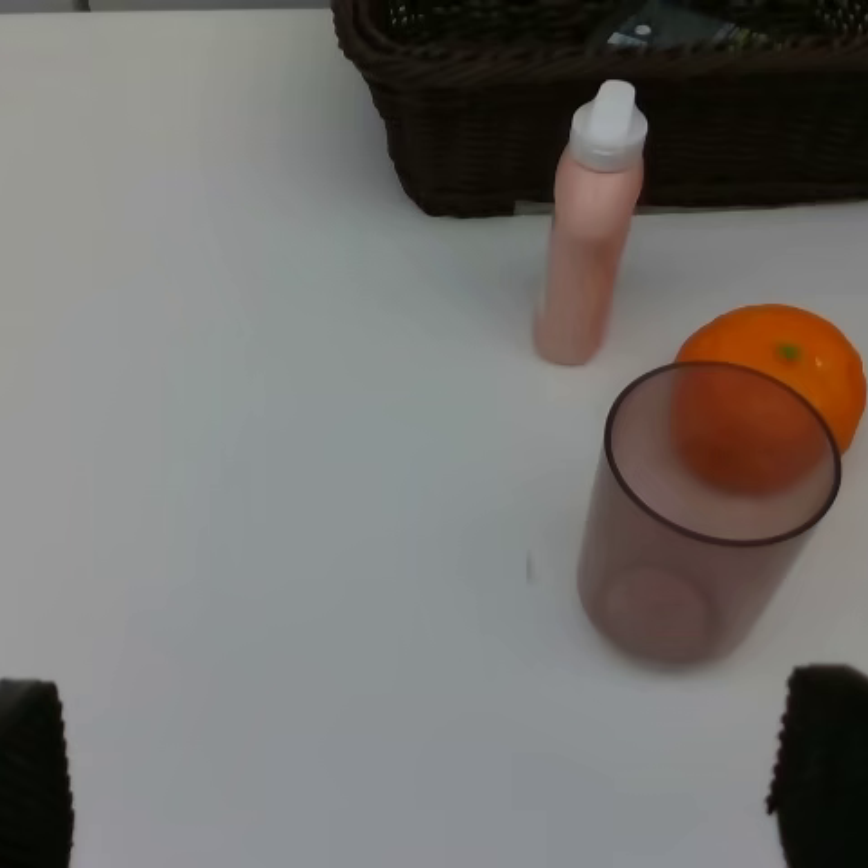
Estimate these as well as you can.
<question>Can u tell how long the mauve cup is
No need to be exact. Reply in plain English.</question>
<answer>The length of the mauve cup is about 105mm.</answer>
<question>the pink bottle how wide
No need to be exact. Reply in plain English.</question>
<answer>The physical width of the pink bottle comes out to 29mm.</answer>
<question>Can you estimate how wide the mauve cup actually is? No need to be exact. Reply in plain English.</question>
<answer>The true width of the mauve cup is 64mm.</answer>
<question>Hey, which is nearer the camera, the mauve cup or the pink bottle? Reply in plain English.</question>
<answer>Of the mauve cup and the pink bottle, the one in front from the camera's view is the mauve cup.</answer>
